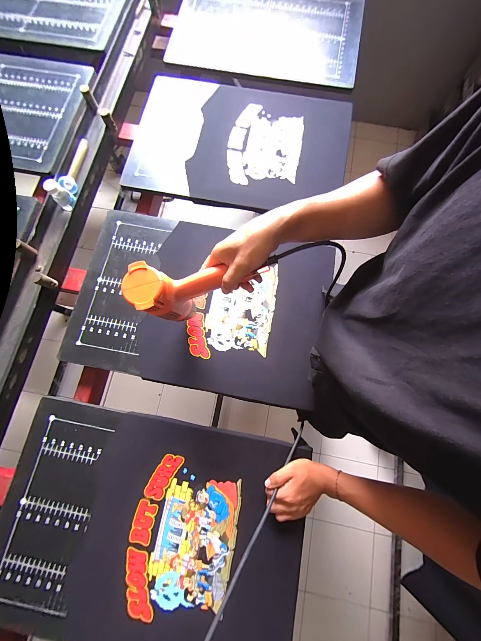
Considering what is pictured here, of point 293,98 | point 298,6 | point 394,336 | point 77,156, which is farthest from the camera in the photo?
point 298,6

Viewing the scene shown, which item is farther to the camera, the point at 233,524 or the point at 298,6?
the point at 298,6

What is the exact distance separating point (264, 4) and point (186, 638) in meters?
1.841

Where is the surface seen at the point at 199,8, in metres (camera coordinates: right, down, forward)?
(-0.147, -1.114, 0.839)

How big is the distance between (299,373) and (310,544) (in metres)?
1.351

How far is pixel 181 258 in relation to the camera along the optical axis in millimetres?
600

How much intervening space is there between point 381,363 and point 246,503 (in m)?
0.410

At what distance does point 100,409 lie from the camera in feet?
1.685

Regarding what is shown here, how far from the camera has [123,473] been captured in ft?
1.610

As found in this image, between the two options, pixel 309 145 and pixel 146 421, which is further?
pixel 309 145

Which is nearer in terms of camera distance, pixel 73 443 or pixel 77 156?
pixel 73 443

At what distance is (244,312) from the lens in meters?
0.559

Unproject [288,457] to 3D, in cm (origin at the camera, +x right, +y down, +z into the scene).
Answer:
(9.8, 28.0, 48.1)

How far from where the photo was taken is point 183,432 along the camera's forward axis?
1.613 ft

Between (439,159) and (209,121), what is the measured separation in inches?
27.09

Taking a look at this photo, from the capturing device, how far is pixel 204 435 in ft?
1.626

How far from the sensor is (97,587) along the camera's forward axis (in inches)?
17.55

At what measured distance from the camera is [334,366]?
32.5cm

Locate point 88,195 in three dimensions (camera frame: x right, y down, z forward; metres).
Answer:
(-0.409, -0.335, 0.631)

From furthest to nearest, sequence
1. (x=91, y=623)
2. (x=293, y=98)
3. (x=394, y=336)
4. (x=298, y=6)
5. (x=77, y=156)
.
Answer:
(x=298, y=6), (x=293, y=98), (x=77, y=156), (x=91, y=623), (x=394, y=336)

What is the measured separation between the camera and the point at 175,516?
47.1 cm

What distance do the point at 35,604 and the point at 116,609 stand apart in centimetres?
15.0

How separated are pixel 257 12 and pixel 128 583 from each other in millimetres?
1680
